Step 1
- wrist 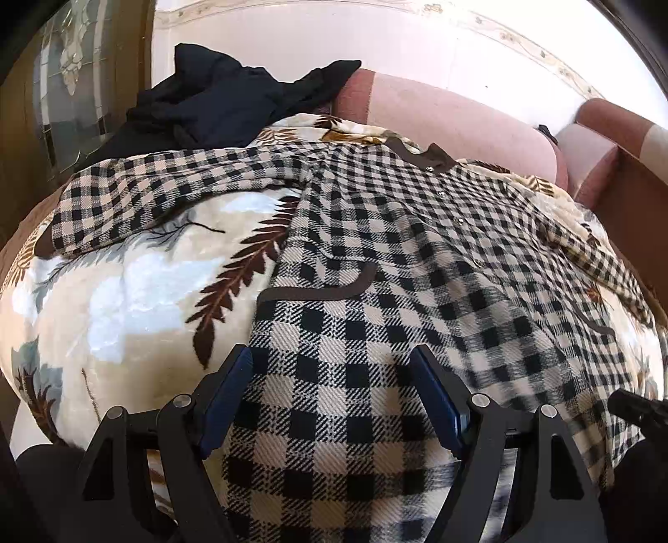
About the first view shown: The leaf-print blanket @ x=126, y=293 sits 0.159 metres from the camera.
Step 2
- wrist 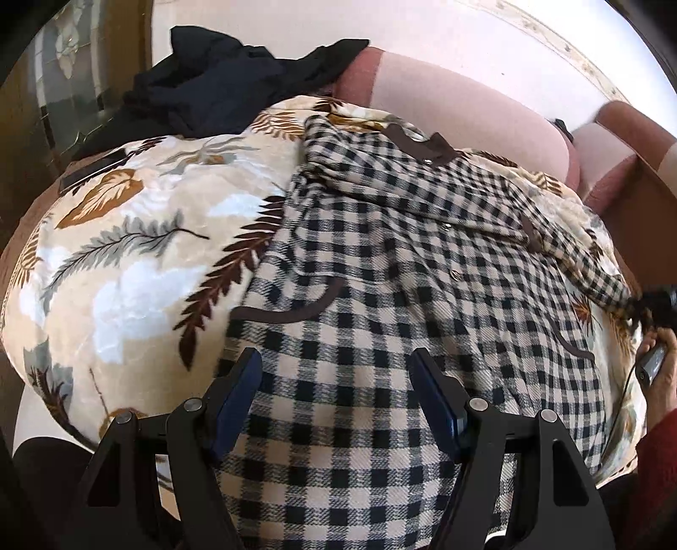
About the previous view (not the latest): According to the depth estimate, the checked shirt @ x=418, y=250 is 0.229 metres from the camera.
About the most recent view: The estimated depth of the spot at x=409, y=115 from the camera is 0.540 metres.
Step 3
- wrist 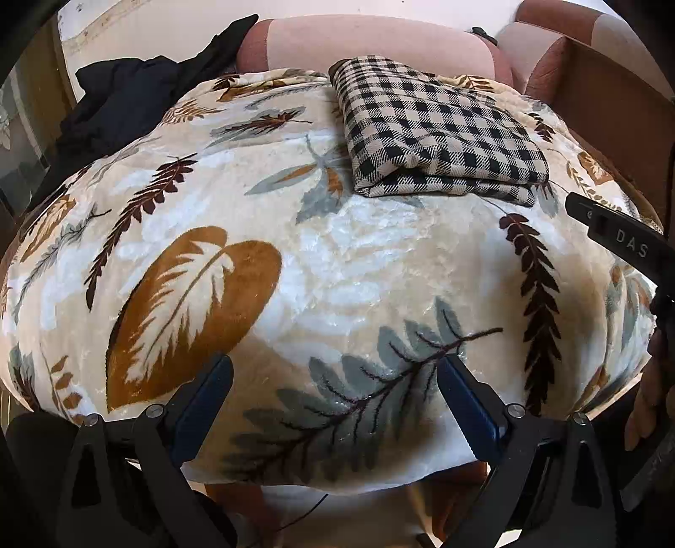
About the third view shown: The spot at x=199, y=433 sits 0.072 metres from the camera.
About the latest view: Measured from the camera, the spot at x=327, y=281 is 0.161 metres away.
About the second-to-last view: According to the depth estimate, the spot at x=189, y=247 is 0.220 metres from the camera.
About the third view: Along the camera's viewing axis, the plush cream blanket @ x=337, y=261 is 0.171 metres out.
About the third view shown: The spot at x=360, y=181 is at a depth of 0.203 metres.
